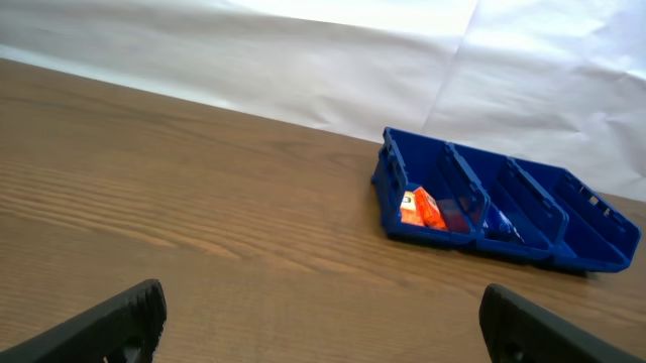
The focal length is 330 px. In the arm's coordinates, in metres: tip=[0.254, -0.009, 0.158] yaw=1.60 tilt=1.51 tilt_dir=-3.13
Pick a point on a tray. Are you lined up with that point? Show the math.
Tray: pixel (389, 187)
Spot straight below the gripper: below the image
Error right in the image ≈ 0.105 m
Error up in the image ≈ 0.291 m
Image right, in the arm's axes = (cos(yaw), sin(yaw)) = (cos(1.60), sin(1.60)) = (-0.029, 1.000)
Image up, in the arm's axes = (-sin(yaw), cos(yaw)) = (-1.000, -0.029)
Move = error right · image right + error up · image up = 0.105 · (-0.029, 1.000) + 0.291 · (-1.000, -0.029) = (-0.294, 0.097) m
Goal = tip + move = (0.254, -0.009) + (-0.294, 0.097) = (-0.040, 0.088) m
Length of the move = √((-0.294)² + 0.097²) = 0.310 m
Lined up (within 0.02 m)? 0.310 ≥ 0.02, so no
